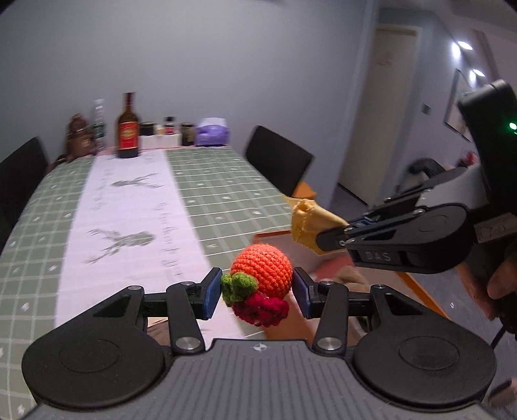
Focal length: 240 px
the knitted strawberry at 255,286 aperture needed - 40 millimeters
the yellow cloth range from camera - 212 millimeters
